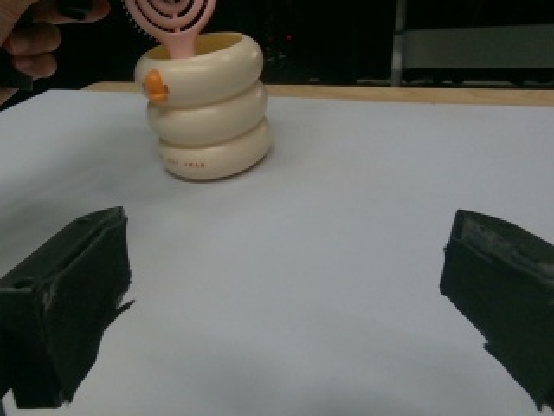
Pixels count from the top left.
distance the cup near (x=205, y=104) and the surface at (x=553, y=349)
Measure in meters. Answer in a sentence.
They're about 0.250 metres apart.
Camera-to-cup near (x=205, y=104) range (meters)? Answer in a sentence.
The cup near (x=205, y=104) sits about 0.273 metres away.
Tell me: the surface at (x=376, y=30) or the surface at (x=54, y=262), which is nearer the camera? Answer in a sentence.
The surface at (x=54, y=262) is the nearer one.
Which of the two, the surface at (x=172, y=174) or the surface at (x=160, y=233), is further from the camera? Answer in a sentence.
The farther one is the surface at (x=172, y=174).
Let me check the distance from the surface at (x=376, y=30) to the surface at (x=352, y=193). Measure in meters. Answer in a sentence.
The distance is about 1.541 metres.
Judging by depth only, is the surface at (x=274, y=299) nearer to the viewer than the surface at (x=553, y=349)?
nope
In three-dimensional space, how far apart are the surface at (x=172, y=174) and the surface at (x=274, y=299) (meters)? Tell me briefly.
Somewhere around 0.174 metres.
In three-dimensional space, how far apart are the surface at (x=54, y=262) and the surface at (x=160, y=233) (meters)? Tell me briefly.
About 0.204 metres apart.
